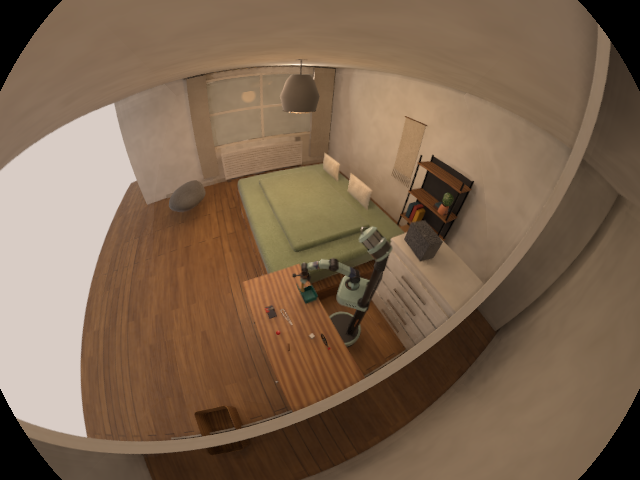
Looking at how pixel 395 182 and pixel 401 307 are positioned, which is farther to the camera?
pixel 395 182

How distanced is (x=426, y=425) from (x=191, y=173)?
595.9 cm

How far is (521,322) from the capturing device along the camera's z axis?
166.5 cm

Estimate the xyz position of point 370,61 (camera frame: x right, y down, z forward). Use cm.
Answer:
(47.7, -168.7, 147.1)

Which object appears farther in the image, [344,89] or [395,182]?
[344,89]

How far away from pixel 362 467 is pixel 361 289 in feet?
5.339

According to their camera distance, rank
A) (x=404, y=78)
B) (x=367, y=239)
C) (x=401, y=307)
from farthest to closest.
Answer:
(x=404, y=78), (x=401, y=307), (x=367, y=239)

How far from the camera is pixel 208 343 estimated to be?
6.983ft

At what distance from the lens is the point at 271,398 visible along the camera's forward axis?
1777mm

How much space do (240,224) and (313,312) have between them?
2.514 meters

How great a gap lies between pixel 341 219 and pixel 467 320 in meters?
2.448

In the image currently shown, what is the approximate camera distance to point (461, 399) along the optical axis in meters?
1.267

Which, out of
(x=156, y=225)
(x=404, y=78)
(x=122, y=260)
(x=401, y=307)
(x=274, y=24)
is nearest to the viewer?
(x=274, y=24)

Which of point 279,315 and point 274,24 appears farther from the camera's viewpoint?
point 279,315

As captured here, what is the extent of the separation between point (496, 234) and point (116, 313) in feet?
18.555

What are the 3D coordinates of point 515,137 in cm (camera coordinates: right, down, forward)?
(225.7, -118.4, 150.0)

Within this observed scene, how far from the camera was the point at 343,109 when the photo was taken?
434.6 centimetres

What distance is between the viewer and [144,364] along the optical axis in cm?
171.8

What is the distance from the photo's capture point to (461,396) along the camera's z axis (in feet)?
4.370

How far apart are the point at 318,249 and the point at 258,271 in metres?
1.046

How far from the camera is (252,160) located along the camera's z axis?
4.637 meters

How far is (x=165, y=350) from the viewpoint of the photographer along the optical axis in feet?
6.347

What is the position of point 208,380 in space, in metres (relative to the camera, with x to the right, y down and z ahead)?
(-1.262, 1.590, 1.804)
